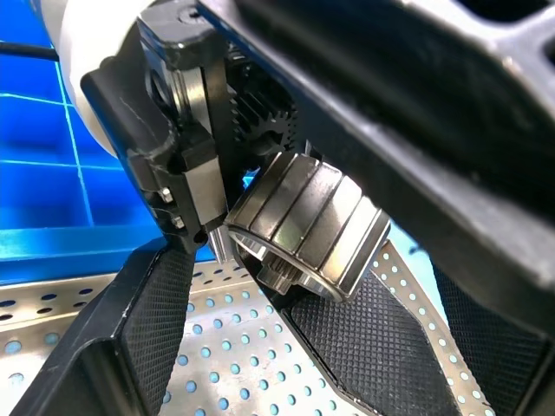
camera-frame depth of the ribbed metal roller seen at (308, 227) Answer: 0.071 metres
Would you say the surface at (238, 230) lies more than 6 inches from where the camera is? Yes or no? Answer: No
